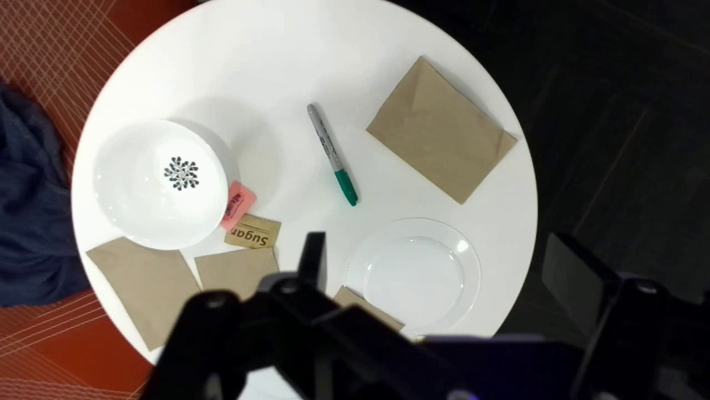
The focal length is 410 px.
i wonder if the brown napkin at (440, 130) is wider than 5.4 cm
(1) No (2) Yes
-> 2
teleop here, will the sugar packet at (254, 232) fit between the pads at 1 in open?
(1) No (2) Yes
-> 1
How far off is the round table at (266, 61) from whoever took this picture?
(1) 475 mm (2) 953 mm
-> 1
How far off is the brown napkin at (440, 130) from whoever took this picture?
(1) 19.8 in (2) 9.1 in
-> 1
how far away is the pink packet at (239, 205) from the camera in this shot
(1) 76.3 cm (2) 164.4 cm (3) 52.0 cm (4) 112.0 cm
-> 3
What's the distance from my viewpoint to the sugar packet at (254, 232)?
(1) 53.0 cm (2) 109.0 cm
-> 1
